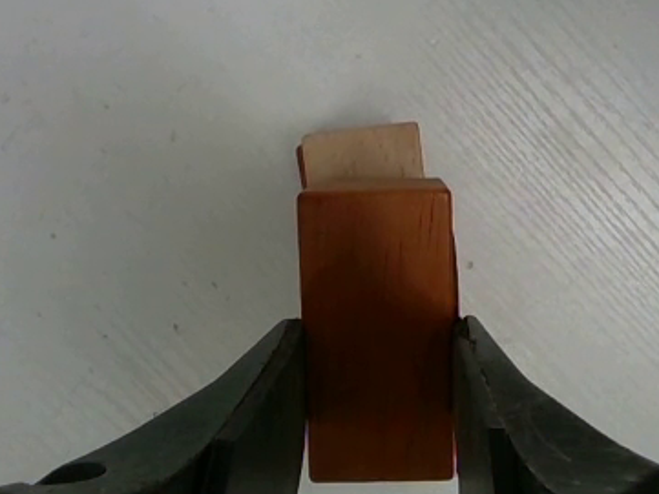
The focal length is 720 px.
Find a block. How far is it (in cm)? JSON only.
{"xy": [376, 248], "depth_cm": 13.9}
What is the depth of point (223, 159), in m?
0.211
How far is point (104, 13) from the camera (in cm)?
20.6
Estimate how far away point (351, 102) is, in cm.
21.0
